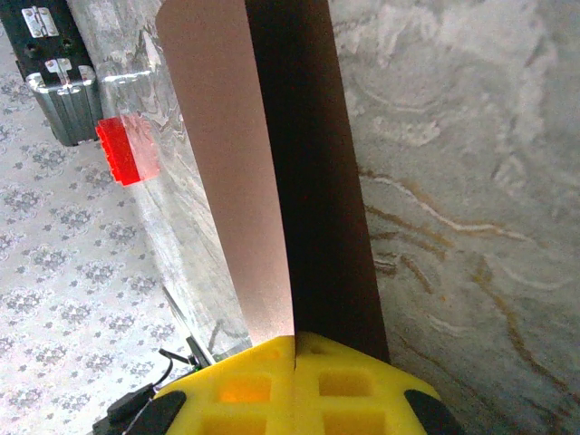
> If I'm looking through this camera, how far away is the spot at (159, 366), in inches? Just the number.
30.5
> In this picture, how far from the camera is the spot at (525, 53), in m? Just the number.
0.039
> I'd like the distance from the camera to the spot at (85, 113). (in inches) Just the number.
17.7
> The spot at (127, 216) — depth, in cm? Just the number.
69.6
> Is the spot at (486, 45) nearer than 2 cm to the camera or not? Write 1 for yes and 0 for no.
0
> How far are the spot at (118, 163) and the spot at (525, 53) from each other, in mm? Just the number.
384
